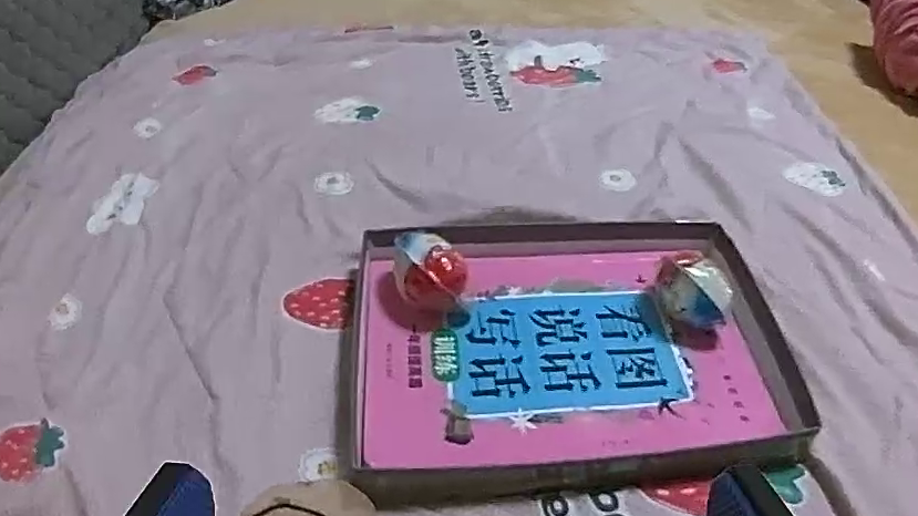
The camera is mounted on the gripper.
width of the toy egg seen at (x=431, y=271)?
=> Width-wise, the toy egg seen at (x=431, y=271) comes in at 5.5 cm.
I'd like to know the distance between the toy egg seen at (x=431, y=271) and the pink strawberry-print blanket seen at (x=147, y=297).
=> Going straight from the toy egg seen at (x=431, y=271) to the pink strawberry-print blanket seen at (x=147, y=297) covers 23.6 cm.
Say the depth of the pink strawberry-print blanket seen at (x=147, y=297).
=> The z-distance from the camera to the pink strawberry-print blanket seen at (x=147, y=297) is 51.4 cm.
